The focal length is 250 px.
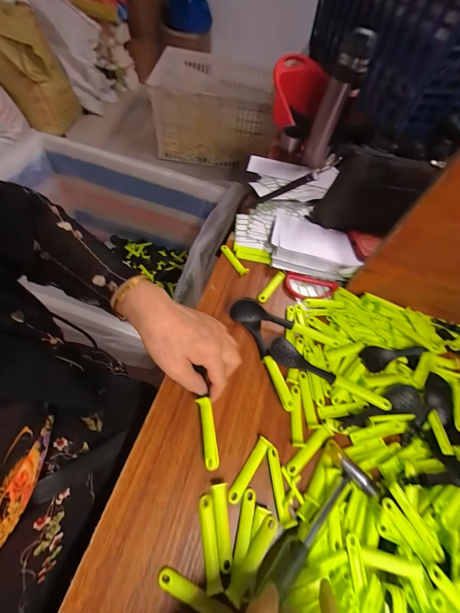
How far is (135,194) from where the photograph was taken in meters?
1.020

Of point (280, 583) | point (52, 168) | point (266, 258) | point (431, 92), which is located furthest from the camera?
point (52, 168)

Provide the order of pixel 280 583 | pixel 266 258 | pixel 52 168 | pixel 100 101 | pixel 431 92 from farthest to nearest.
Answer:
pixel 100 101 → pixel 52 168 → pixel 431 92 → pixel 266 258 → pixel 280 583

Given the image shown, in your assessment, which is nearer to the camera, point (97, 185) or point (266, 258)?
point (266, 258)

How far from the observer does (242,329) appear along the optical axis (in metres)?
0.391

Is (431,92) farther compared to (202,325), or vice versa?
(431,92)

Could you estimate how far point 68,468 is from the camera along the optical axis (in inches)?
11.34

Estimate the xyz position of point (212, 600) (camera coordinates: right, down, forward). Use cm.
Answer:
(-1.7, 28.4, 24.0)

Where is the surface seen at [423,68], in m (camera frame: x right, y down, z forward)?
(0.531, -0.652, 0.679)

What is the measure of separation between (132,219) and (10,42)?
4.790 ft

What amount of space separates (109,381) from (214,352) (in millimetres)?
217

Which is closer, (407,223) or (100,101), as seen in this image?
(407,223)

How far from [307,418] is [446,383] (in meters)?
0.225

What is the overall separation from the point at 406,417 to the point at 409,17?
3.450ft

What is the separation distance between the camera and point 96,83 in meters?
1.976

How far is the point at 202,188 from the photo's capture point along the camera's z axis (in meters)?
0.912

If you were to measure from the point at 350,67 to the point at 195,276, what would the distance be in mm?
535

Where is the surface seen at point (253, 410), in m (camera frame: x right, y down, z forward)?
(0.032, 0.141, 0.336)

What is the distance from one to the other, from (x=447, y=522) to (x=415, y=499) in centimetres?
3.4

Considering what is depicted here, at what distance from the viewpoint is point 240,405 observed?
33.6 cm

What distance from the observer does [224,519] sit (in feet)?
0.893

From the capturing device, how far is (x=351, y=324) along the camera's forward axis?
0.413m

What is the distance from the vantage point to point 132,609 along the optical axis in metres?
0.233
